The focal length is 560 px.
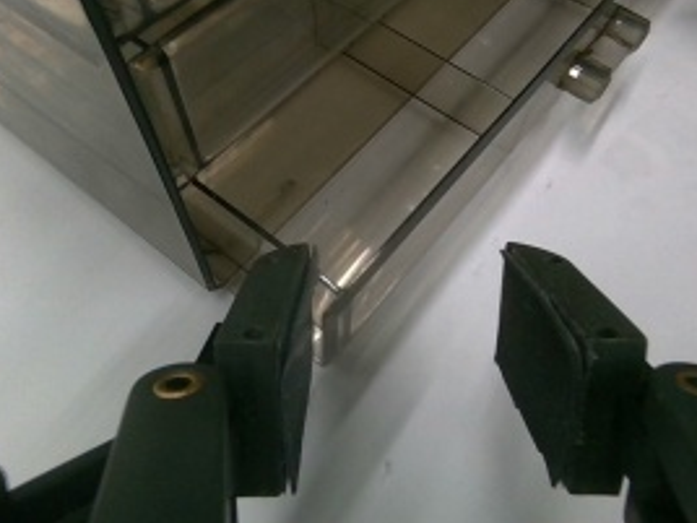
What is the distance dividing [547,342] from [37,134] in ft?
0.40

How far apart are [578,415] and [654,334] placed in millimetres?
79

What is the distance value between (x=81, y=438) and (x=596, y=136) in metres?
0.16

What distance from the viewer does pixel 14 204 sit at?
0.480ft

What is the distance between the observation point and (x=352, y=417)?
125mm

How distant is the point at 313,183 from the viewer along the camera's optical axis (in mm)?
149

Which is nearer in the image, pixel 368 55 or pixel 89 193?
pixel 89 193

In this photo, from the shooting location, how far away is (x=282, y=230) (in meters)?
0.14

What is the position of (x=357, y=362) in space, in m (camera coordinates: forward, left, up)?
(0.131, -0.002, -0.023)

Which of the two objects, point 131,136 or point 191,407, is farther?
point 131,136

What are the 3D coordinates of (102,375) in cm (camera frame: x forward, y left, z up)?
(12.7, 5.5, -2.6)

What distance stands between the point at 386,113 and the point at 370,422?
86 mm

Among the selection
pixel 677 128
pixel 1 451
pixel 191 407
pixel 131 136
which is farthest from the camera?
pixel 677 128

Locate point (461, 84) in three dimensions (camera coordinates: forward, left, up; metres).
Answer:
(0.170, -0.034, 0.054)

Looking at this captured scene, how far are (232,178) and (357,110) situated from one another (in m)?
0.04

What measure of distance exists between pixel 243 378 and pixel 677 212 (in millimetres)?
136

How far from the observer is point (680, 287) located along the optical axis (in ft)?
0.47

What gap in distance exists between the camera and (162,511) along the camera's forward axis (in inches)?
1.96

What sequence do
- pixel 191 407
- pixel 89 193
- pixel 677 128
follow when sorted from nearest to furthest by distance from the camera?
pixel 191 407, pixel 89 193, pixel 677 128

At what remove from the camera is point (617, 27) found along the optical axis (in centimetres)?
15.3

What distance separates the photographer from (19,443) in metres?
0.12

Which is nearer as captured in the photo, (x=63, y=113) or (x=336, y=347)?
(x=63, y=113)

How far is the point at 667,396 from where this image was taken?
0.06m
